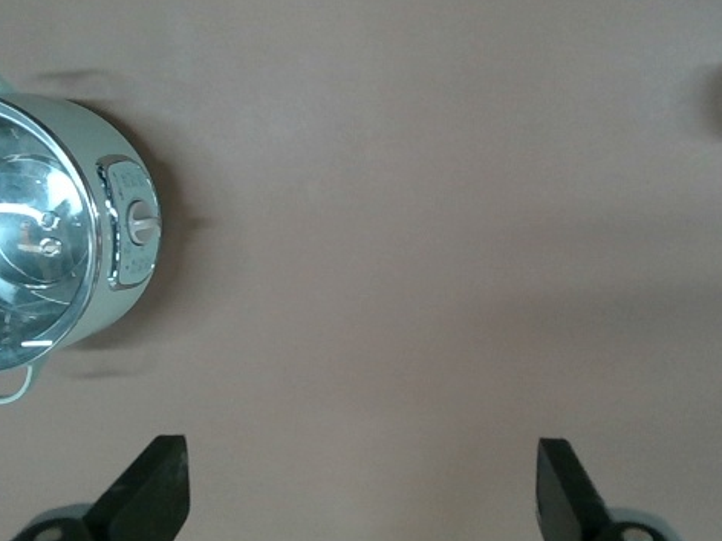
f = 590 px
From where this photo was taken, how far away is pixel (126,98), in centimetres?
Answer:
Maybe 61.5 cm.
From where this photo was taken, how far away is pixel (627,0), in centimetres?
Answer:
Maybe 54.7 cm.
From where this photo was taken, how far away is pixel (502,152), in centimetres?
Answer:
Maybe 58.6 cm.
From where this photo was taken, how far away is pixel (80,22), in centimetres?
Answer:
Maybe 60.5 cm.
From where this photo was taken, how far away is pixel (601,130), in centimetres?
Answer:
Maybe 57.2 cm.
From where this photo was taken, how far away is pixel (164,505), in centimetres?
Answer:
Maybe 14.3 cm.
